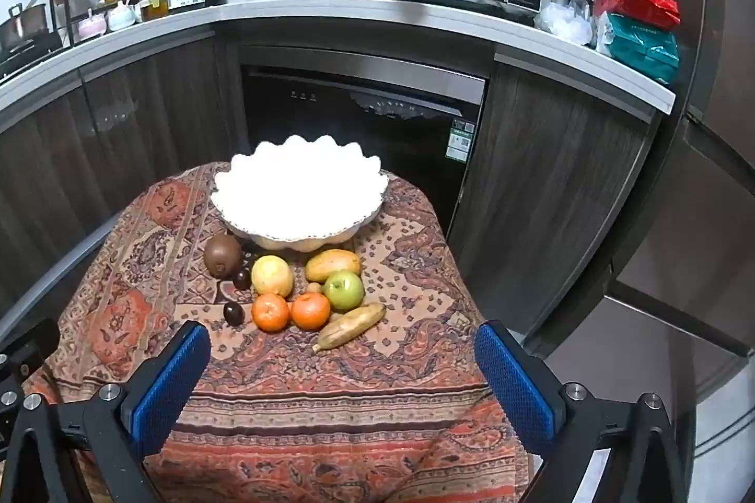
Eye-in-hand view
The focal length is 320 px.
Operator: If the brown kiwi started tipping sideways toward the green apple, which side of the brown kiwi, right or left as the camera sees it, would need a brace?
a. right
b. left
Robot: a.
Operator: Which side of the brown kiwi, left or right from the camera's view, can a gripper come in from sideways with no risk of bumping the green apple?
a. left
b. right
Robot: a.
